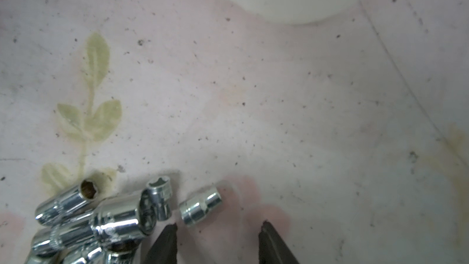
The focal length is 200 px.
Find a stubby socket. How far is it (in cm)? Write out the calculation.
Location: (160, 190)
Edges: (156, 178), (169, 218)
Apparent span = √((169 − 156)² + (218 − 178)²) = 42 px
True span ≈ 2.0 cm
Depth = focal length × true span ÷ apparent span = 200 × 2.0 ÷ 42 = 9.5 cm
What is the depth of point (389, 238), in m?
0.096
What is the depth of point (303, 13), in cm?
9.8
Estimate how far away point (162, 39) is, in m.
0.102
